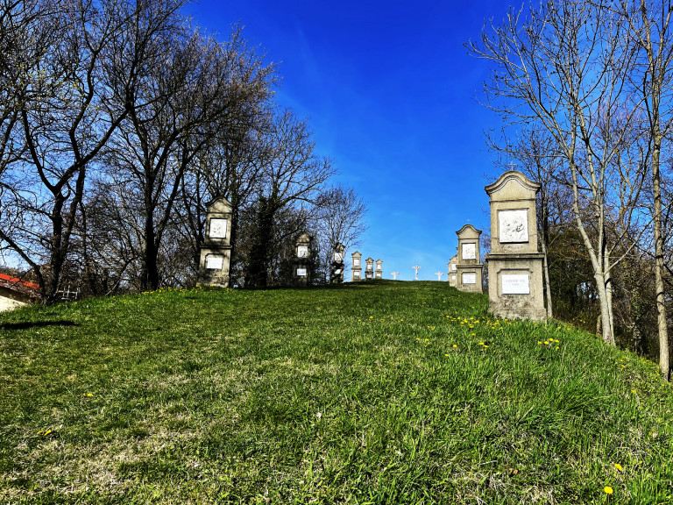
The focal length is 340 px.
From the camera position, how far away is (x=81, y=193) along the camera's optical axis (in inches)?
519

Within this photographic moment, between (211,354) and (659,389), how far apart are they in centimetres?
668

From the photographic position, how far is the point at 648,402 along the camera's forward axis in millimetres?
3918

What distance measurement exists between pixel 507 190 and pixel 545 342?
200 inches

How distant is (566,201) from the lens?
16.6 meters

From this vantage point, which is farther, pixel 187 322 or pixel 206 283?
pixel 206 283

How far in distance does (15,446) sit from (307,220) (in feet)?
70.0

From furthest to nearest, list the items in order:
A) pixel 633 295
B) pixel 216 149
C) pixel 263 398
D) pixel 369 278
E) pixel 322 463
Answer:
pixel 369 278 → pixel 216 149 → pixel 633 295 → pixel 263 398 → pixel 322 463

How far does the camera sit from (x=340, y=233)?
119 ft

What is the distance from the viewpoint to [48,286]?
11.3 m

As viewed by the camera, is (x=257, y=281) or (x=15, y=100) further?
(x=257, y=281)

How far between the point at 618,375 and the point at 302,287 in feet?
50.6

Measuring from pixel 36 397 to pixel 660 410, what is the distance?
7121mm

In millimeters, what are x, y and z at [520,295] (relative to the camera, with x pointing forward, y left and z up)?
(9391, -5037, -1190)

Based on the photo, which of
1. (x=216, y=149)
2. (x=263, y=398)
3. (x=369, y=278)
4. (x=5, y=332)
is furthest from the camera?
(x=369, y=278)

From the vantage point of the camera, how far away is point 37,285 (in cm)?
1434

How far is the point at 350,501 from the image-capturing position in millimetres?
2295

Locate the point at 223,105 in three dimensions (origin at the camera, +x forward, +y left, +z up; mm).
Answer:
(15445, 5121, 6624)

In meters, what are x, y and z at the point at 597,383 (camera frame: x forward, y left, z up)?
(3.88, -2.96, -1.49)

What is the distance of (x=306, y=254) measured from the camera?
797 inches

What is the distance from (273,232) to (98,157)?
33.0ft

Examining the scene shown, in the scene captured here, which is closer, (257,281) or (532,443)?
(532,443)

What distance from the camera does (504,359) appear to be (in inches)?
181
